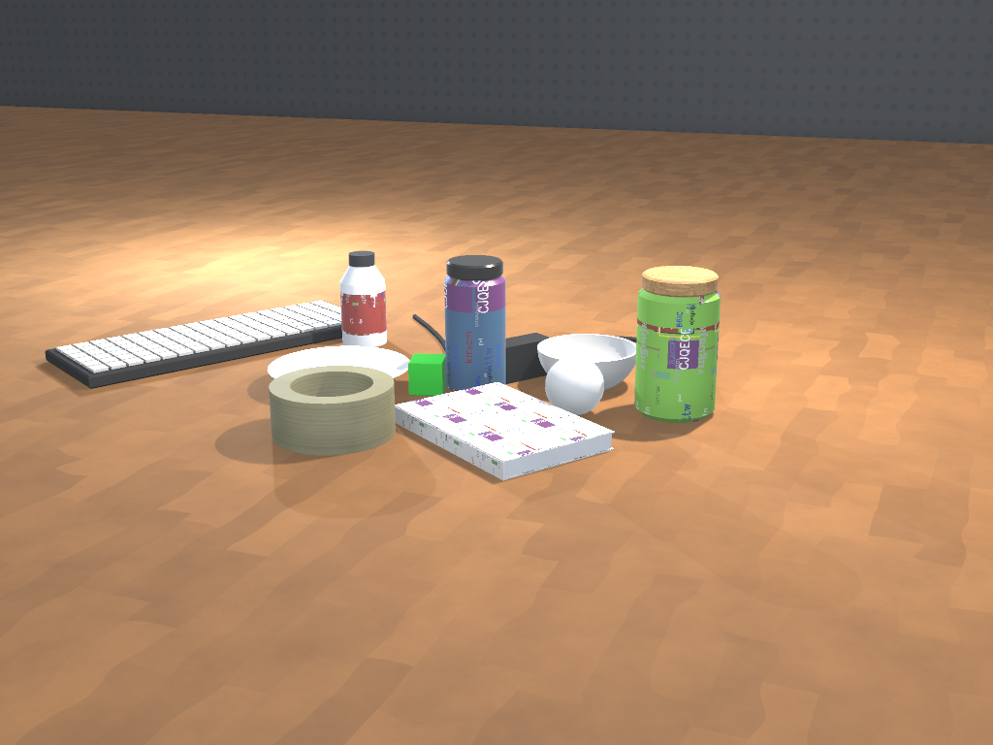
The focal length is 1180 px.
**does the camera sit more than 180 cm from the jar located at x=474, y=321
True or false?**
False

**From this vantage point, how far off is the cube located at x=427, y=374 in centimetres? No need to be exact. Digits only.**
118

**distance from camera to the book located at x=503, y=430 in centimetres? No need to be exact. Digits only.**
105

